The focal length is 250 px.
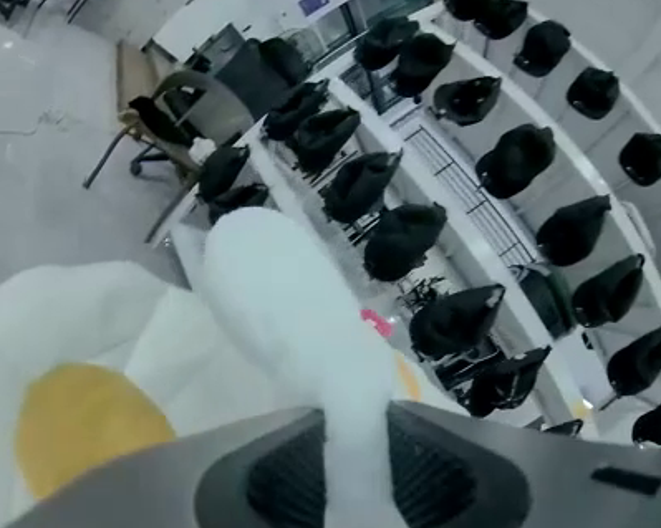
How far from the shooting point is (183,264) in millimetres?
935

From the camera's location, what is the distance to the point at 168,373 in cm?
53.6

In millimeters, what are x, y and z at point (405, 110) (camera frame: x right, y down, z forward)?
(401, -871, 1254)

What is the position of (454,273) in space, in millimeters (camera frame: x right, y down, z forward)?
(615, 44, 1152)

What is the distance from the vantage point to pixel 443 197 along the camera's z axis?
61.7 centimetres

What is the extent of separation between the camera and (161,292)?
0.617 metres

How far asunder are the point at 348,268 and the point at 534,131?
68.0 cm

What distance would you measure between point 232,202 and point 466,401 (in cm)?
90.9

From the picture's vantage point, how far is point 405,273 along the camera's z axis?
63.7 cm

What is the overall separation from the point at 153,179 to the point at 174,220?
564 mm

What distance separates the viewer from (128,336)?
502 millimetres

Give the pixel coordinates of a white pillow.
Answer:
[277, 298]

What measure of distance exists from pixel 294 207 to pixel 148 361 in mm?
593

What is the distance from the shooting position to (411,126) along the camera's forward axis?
1230mm

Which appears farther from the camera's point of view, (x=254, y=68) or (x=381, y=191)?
(x=254, y=68)

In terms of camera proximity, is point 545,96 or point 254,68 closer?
point 545,96

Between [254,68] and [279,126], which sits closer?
[279,126]

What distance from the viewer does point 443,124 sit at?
114.8cm
